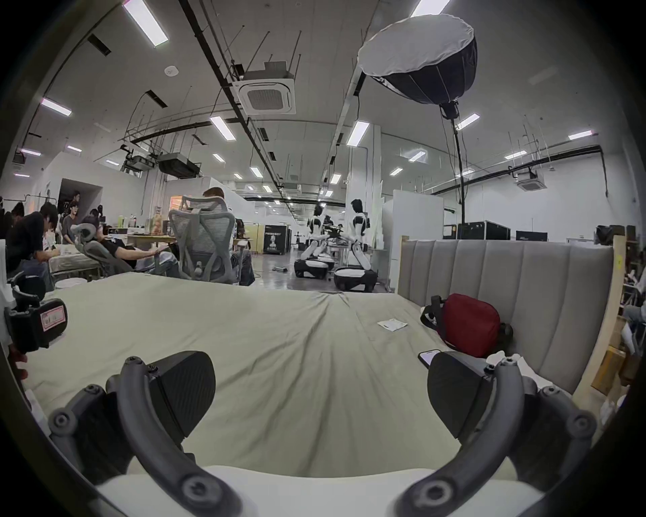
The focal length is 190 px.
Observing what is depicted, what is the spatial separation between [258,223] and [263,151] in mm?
2772

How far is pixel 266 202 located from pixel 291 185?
1.213 m

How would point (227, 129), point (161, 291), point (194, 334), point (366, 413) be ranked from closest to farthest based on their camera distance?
point (366, 413) < point (194, 334) < point (161, 291) < point (227, 129)

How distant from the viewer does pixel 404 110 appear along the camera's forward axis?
13.500ft

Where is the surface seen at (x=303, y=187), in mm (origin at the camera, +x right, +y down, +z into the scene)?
(-799, -2934, 7597)

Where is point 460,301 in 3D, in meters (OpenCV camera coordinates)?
(0.448, 0.140, 0.514)

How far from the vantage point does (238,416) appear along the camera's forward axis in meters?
0.228

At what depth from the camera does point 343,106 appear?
368.0 centimetres

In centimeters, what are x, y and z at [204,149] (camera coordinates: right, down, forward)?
(-450.0, -412.8, 556.2)

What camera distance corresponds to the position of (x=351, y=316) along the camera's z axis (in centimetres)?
75.6

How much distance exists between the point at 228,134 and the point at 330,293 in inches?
191.70

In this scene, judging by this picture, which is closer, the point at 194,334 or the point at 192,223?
the point at 194,334

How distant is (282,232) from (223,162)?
3.851 m

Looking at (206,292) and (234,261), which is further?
(234,261)

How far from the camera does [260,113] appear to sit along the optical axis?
289.8 cm

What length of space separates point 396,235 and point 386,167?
4.590 meters

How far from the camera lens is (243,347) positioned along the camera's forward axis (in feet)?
1.475

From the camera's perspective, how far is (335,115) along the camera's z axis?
472.6cm

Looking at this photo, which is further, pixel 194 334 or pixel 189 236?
pixel 189 236

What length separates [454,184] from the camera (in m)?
6.225

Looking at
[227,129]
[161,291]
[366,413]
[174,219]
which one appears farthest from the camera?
[227,129]

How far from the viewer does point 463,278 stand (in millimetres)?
614

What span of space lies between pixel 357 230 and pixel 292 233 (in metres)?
4.676
